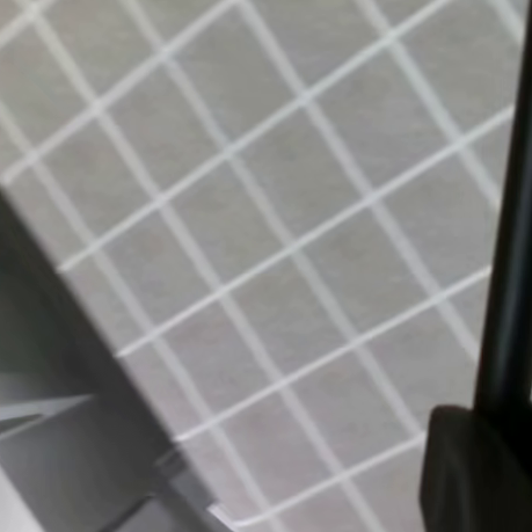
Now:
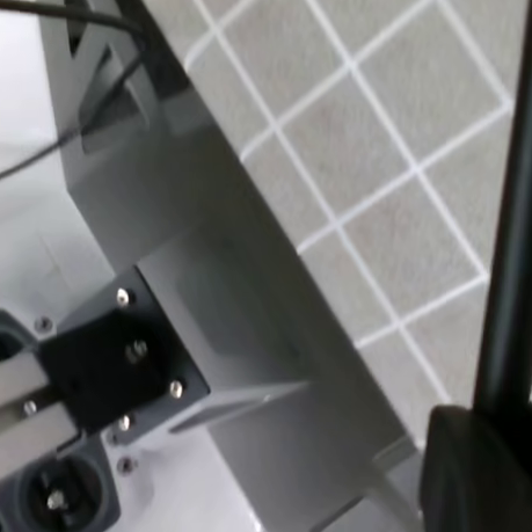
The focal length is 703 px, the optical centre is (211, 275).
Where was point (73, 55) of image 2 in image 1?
out of view
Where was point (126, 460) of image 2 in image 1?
out of view
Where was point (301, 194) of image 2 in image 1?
[60, 219]
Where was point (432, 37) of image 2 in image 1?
[164, 85]
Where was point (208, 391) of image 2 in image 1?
out of view
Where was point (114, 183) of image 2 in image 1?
out of view
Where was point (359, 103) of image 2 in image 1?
[107, 139]
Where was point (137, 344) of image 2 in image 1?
out of view
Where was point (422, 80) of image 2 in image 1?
[158, 122]
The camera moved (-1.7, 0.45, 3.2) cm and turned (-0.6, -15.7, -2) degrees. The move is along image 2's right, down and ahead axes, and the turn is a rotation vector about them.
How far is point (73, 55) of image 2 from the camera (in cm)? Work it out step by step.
In image 1: out of view, so can't triangulate
Estimated depth ~ 44.5 cm
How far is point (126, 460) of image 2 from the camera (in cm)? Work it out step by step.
In image 1: out of view, so can't triangulate
Estimated depth ~ 44.2 cm
